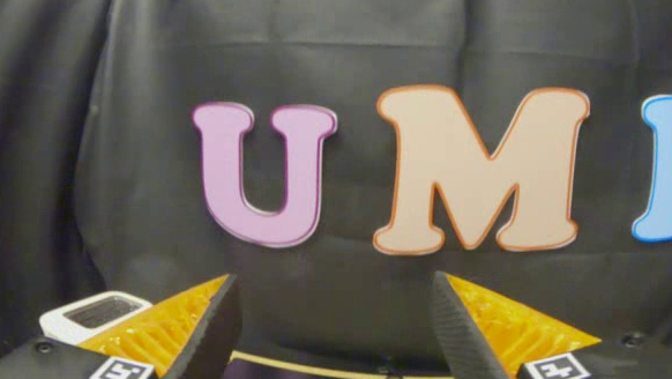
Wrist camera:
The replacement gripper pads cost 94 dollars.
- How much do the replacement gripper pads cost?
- The replacement gripper pads cost 94 dollars.
- Pick the farther one: the point seen at x=312, y=366 or the point seen at x=95, y=316. Use a full sentence.
- Looking at the point seen at x=312, y=366 and the point seen at x=95, y=316, the one further back is the point seen at x=312, y=366.
- Using depth, how far is the point seen at x=312, y=366 from the point seen at x=95, y=316 (millimeters)? No need to be exact. Use a full sentence.
- The 3D distance between the point seen at x=312, y=366 and the point seen at x=95, y=316 comes to 475 mm.
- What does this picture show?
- Colourful cut-out letters are fixed to a dark fabric backdrop, with the two orange-and-black fingers of a gripper in the foreground.
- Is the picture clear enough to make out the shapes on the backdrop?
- Yes, the image is a little soft, but the shapes on the backdrop are easy to make out.
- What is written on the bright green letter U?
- The letter U is purple, not green, and nothing is written on it.
- What's the distance from my viewpoint to the surface at x=234, y=214 (millimeters)? No need to be exact. Use a full sentence.
- The depth of the surface at x=234, y=214 is 770 mm.
